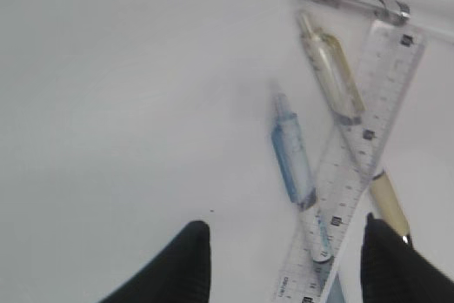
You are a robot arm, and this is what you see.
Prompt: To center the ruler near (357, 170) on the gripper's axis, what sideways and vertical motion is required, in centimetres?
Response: 3.9 centimetres right, then 2.6 centimetres down.

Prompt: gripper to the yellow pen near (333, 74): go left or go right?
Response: Right.

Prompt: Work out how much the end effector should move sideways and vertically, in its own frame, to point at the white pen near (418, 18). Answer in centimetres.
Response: 6.5 centimetres right, then 5.2 centimetres up.

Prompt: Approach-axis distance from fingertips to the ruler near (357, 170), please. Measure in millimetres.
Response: 108 millimetres.

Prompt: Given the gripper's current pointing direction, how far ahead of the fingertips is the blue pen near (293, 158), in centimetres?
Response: 10.6 centimetres.

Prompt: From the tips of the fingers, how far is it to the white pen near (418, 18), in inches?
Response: 5.6 inches.

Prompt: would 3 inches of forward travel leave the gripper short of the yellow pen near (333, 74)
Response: Yes.

